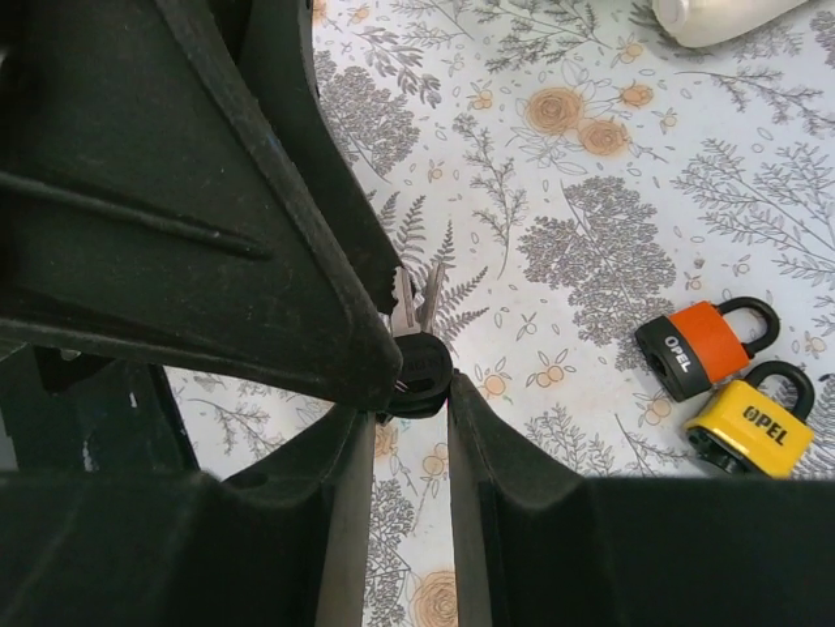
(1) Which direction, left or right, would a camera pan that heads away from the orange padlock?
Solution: left
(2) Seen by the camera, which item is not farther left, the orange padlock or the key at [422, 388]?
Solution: the orange padlock
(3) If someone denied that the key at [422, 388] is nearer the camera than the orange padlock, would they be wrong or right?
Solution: wrong
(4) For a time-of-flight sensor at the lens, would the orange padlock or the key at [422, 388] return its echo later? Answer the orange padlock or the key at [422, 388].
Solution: the orange padlock
